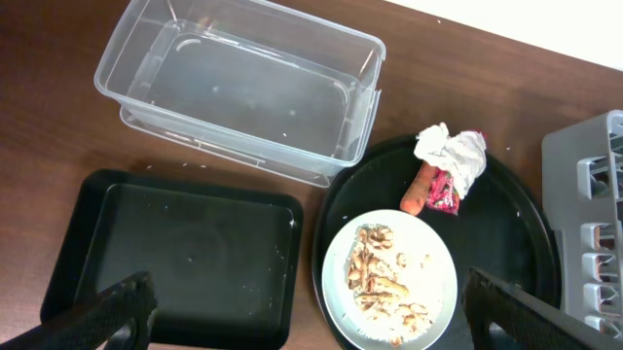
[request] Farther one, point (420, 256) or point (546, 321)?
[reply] Point (420, 256)
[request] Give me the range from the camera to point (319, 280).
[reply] 16.1 inches
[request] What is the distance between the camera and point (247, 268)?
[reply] 16.3 inches
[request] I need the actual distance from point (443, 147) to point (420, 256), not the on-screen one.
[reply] 6.4 inches
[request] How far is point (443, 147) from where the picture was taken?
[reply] 18.3 inches
